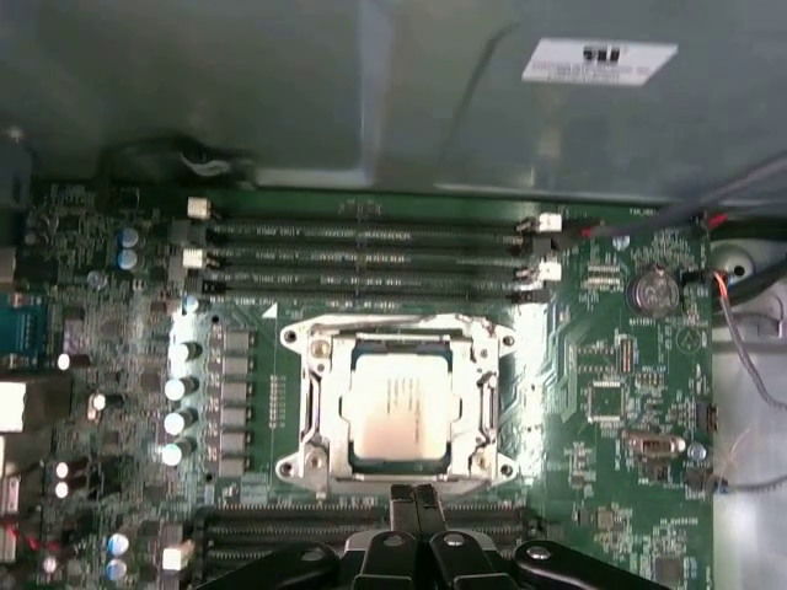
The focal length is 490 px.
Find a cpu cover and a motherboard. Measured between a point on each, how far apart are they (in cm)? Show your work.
Cpu cover: at (396, 339), depth ≈ 20.6 cm
Motherboard: at (615, 406), depth ≈ 21.6 cm
Difference in the image plane ≈ 10.3 cm
Depth difference = 21.6 − 20.6 = 1.0 cm
Distance = √(difference in the image plane² + depth difference²) = √(10.3² + 1.0²) = 10.3 cm
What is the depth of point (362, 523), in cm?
20.1
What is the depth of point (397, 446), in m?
0.20
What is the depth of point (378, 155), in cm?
17.8
